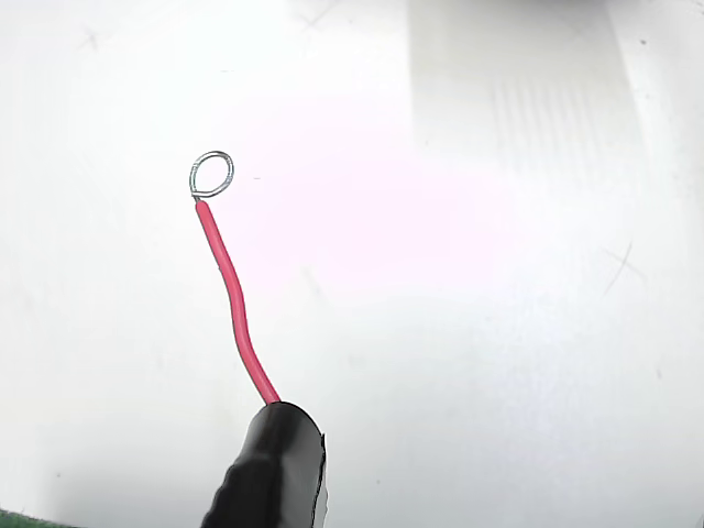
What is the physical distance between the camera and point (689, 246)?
258 millimetres

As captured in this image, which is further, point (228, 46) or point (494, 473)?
point (228, 46)

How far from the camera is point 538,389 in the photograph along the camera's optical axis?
24.0 centimetres

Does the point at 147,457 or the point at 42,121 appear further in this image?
the point at 42,121

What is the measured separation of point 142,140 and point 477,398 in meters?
0.168

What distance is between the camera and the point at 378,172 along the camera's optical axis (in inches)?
10.99

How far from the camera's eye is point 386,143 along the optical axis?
11.20 inches

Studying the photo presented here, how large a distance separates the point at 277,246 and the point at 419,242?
0.164ft

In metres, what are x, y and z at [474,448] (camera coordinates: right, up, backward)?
(0.032, -0.058, -0.234)

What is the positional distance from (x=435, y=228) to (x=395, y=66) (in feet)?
0.252

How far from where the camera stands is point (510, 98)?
290 millimetres

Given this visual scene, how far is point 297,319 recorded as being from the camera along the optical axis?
25.7 centimetres

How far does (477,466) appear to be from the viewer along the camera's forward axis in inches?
9.09

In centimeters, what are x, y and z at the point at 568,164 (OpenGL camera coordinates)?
(7.4, 3.9, -27.6)

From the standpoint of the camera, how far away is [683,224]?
0.263 metres

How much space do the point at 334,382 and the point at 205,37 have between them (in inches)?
6.59

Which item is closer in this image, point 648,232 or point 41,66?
point 648,232
